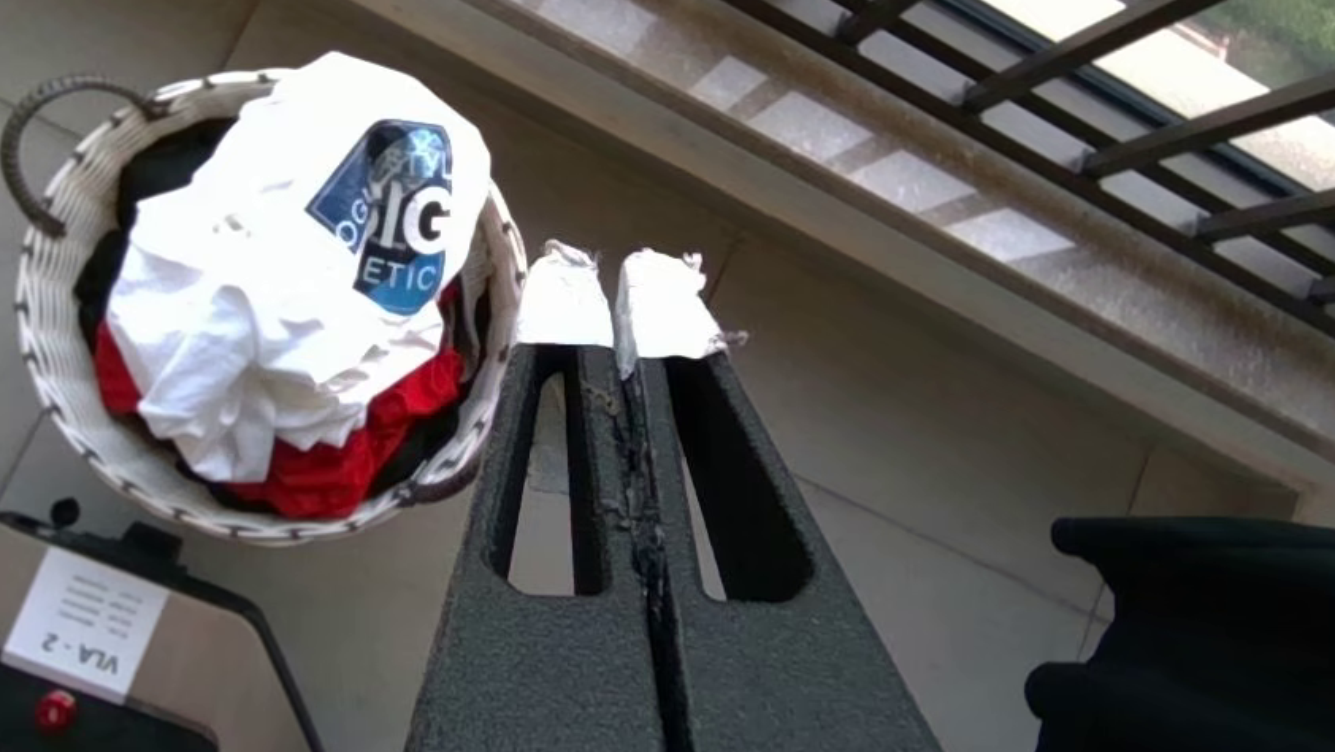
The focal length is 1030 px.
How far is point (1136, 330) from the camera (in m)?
1.04
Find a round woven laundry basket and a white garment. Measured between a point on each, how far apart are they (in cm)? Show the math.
Round woven laundry basket: pixel (126, 454), depth ~ 82.1 cm
White garment: pixel (295, 259), depth ~ 68.3 cm
Gap in the image plane ~ 22.3 cm
Depth gap = 82.1 - 68.3 = 13.8 cm
Straight-line distance = sqrt(gap in the image plane**2 + depth gap**2) = sqrt(22.3**2 + 13.8**2) = 26.2 cm
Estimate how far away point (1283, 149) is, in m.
0.89
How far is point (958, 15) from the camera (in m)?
0.90
